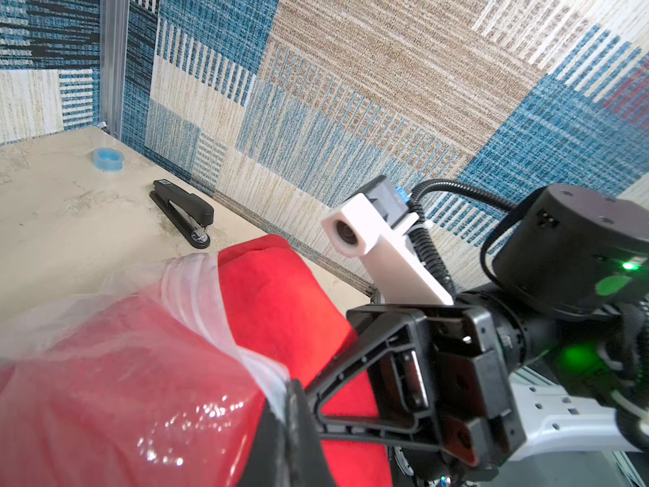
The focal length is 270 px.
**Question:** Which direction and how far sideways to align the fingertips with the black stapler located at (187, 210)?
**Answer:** Roughly 17 cm left.

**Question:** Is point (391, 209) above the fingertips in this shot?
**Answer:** Yes.

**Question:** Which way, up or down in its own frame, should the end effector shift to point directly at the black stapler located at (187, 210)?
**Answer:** It's down.

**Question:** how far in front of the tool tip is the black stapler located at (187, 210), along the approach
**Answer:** The black stapler located at (187, 210): 38 cm.

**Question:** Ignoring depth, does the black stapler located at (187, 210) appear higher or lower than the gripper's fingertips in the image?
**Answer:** In the image, the black stapler located at (187, 210) appears higher than the gripper's fingertips.

